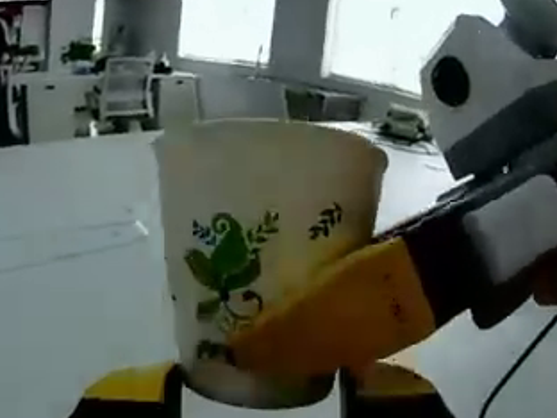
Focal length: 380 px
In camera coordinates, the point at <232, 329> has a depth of 9.3 centimetres.
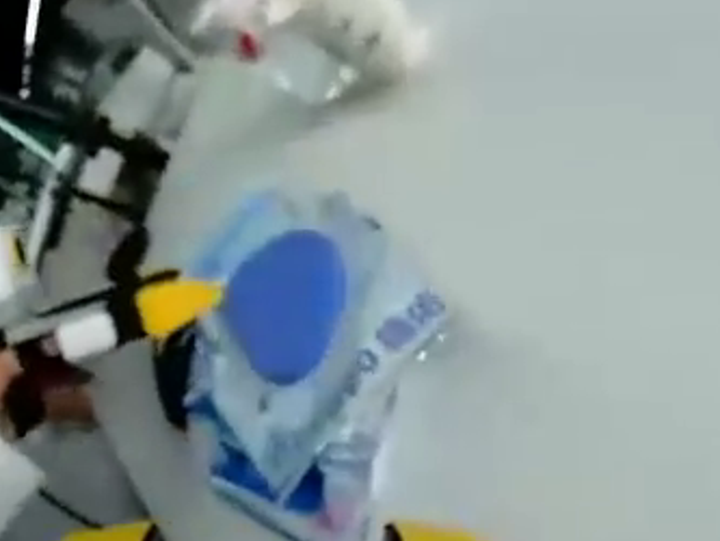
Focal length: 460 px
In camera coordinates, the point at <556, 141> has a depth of 18.1 centimetres.
